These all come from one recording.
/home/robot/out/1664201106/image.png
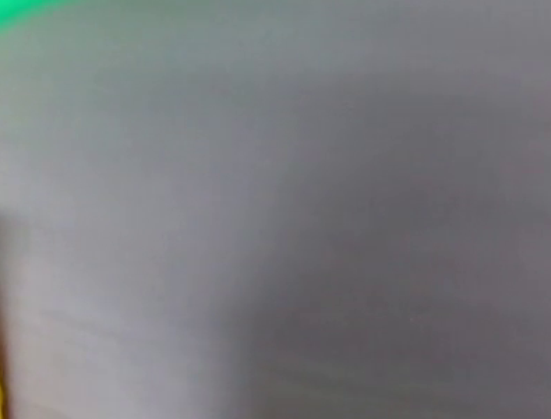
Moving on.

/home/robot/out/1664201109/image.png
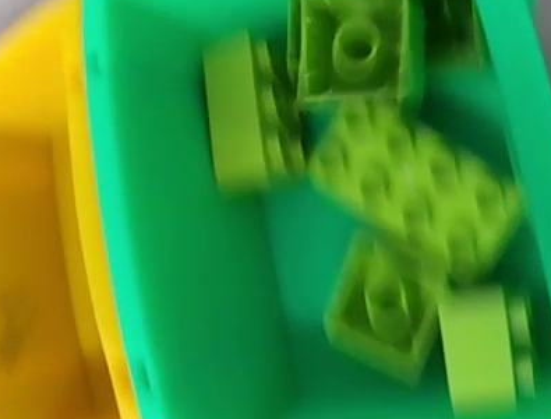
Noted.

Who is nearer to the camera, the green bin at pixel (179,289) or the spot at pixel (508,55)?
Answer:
the spot at pixel (508,55)
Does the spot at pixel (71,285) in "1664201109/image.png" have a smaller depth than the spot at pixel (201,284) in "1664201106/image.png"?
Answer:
no
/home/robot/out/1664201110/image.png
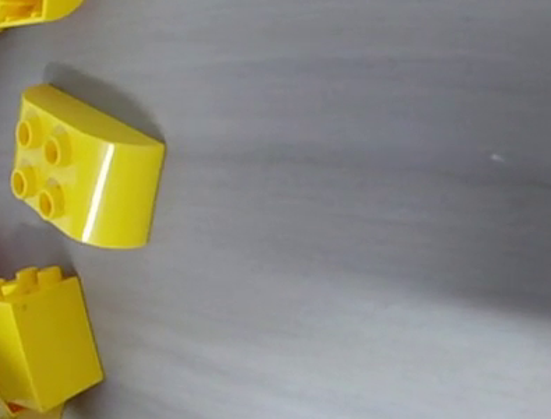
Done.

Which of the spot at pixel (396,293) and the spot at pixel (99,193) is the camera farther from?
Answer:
the spot at pixel (99,193)
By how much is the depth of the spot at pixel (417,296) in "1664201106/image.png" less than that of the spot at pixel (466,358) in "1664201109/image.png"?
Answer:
65 mm
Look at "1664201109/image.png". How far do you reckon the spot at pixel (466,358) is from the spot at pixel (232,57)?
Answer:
121 mm
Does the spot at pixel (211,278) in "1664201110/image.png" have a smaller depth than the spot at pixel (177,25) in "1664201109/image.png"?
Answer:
yes
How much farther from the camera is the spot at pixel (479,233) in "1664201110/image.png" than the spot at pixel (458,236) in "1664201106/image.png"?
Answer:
39 mm
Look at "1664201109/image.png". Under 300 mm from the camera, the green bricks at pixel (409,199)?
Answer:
yes
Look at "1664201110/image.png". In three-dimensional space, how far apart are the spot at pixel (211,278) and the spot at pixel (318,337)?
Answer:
35 mm
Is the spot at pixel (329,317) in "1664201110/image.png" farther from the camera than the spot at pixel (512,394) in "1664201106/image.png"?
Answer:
yes
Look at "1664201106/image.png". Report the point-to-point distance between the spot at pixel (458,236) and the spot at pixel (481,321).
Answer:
13 mm
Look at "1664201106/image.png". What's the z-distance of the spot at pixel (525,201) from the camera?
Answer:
75 mm
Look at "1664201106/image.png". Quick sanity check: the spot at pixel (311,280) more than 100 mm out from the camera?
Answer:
no
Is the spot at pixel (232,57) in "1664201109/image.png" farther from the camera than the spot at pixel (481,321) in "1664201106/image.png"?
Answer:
yes
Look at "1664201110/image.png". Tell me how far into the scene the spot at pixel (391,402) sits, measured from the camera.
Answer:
137 mm
